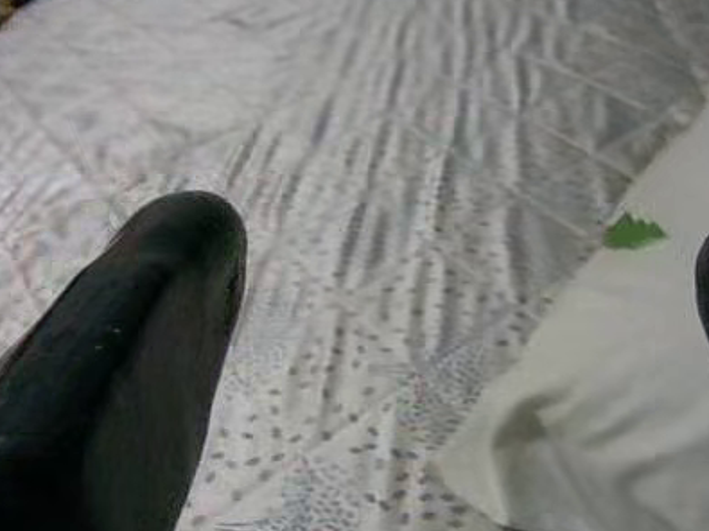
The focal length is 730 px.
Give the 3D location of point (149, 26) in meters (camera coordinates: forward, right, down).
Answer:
(1.054, -0.292, -0.343)

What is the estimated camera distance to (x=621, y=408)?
0.38 metres

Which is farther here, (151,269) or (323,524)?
(323,524)

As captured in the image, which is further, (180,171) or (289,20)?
(289,20)

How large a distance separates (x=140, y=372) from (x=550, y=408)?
37.1 cm

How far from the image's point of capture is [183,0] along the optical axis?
110.0 cm

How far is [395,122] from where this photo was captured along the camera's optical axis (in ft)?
2.56

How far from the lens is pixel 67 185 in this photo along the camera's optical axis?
80.0cm

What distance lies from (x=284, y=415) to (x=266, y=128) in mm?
378

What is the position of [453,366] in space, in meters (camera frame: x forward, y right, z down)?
(0.544, 0.073, 0.075)

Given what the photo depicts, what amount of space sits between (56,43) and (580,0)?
0.74 meters

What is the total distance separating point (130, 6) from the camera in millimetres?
1120

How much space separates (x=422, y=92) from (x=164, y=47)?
1.292ft

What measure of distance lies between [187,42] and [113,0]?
23.2 centimetres

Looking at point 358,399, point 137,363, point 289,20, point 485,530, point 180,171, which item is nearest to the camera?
point 137,363

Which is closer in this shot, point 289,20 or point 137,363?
point 137,363

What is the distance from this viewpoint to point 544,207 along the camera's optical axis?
2.135ft

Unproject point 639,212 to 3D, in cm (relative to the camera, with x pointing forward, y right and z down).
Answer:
(46.3, 18.7, -3.4)

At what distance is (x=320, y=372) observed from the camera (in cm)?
56.3

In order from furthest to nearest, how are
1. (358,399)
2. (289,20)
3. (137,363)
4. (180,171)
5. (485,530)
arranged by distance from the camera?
1. (289,20)
2. (180,171)
3. (358,399)
4. (485,530)
5. (137,363)

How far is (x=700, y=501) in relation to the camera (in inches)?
13.71

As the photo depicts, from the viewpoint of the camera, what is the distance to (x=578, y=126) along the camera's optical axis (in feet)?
2.39

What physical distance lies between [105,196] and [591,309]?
0.54 m
